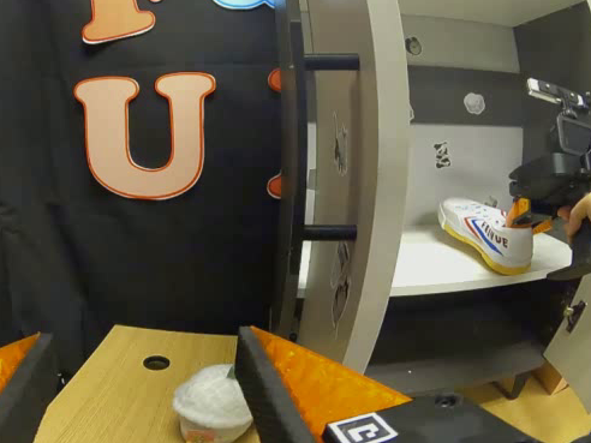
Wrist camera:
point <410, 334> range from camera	662 mm
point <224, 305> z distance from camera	832 mm
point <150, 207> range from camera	741 mm
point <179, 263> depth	787 mm
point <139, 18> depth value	633 mm
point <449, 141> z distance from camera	642 mm
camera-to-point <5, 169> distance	607 mm
